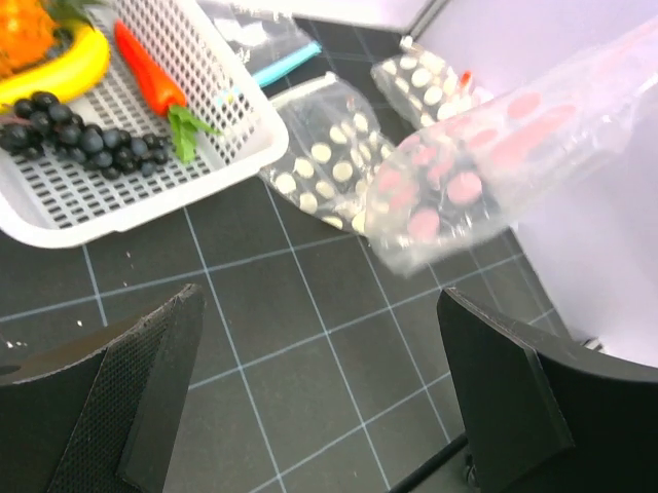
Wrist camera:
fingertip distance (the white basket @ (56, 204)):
34.8 centimeters
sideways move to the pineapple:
26.2 centimeters left
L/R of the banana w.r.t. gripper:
left
